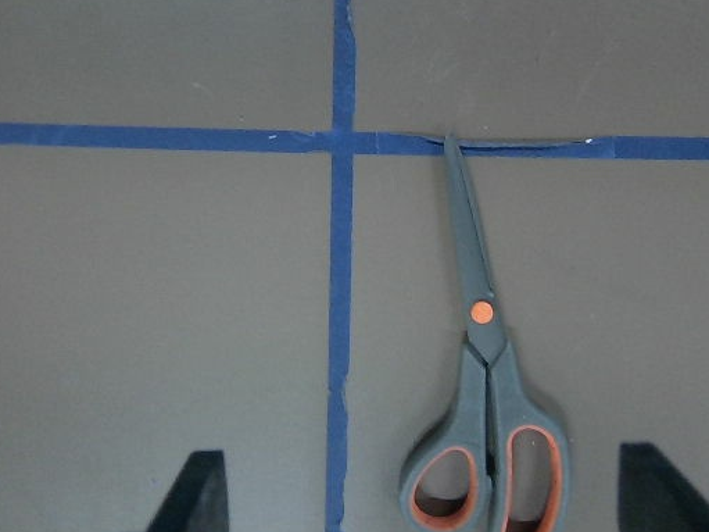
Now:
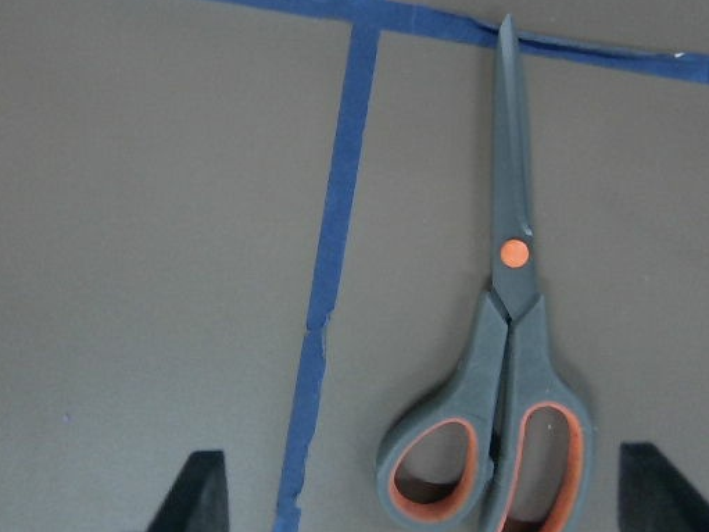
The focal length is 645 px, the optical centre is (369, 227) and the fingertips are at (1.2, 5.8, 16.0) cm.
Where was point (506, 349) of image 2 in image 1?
[487, 388]
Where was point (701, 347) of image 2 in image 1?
[646, 366]
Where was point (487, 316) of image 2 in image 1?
[468, 363]
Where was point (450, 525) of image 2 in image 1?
[464, 531]
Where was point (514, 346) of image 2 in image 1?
[492, 384]
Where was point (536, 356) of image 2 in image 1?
[511, 390]
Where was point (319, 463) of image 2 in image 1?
[354, 494]
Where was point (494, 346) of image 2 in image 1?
[477, 386]
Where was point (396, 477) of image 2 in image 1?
[415, 498]
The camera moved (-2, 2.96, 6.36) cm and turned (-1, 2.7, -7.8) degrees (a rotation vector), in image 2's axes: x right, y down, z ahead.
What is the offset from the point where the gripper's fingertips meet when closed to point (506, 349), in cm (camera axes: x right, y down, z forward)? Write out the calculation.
Same point in image 1: (487, 388)
Lens distortion: small
With the camera's turn undone = (487, 388) rotated by (1, -2.7, 7.8) degrees = (434, 387)
Disparity in x = 434 - 506 = -72 px
Pixels from centre = 434 - 369 = 65 px
Depth = (focal length × move right - pixels from centre × move ahead) / disparity = (645 × (-2) - 65 × 6.36) / (-72) = (-1290 - 413.4) / (-72) = -1703.4 / (-72) = 23.7 cm
Right of the camera = (x - centre x) × depth / focal length = (506 - 369) × 23.7 / 645 = 5.0 cm
Down from the camera = (y - centre y) × depth / focal length = (349 - 227) × 23.7 / 645 = 4.5 cm
Offset = (right, down, depth) - fingertips = (5.0, 4.5, 23.7) - (1.2, 5.8, 16.0) = (3.8, -1.3, 7.7) cm
Is that point where the fingertips would close? no
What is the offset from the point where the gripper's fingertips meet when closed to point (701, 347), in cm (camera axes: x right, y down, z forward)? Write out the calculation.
Same point in image 1: (646, 366)
Lens distortion: small
With the camera's turn undone = (646, 366) rotated by (1, -2.7, 7.8) degrees = (590, 385)
Disparity in x = 590 - 701 = -111 px
Pixels from centre = 590 - 369 = 221 px
Depth = (focal length × move right - pixels from centre × move ahead) / disparity = (645 × (-2) - 221 × 6.36) / (-111) = (-1290 - 1405.56) / (-111) = -2695.56 / (-111) = 24.3 cm
Right of the camera = (x - centre x) × depth / focal length = (701 - 369) × 24.3 / 645 = 12.5 cm
Down from the camera = (y - centre y) × depth / focal length = (347 - 227) × 24.3 / 645 = 4.5 cm
Offset = (right, down, depth) - fingertips = (12.5, 4.5, 24.3) - (1.2, 5.8, 16.0) = (11.3, -1.3, 8.3) cm
Is that point where the fingertips would close? no
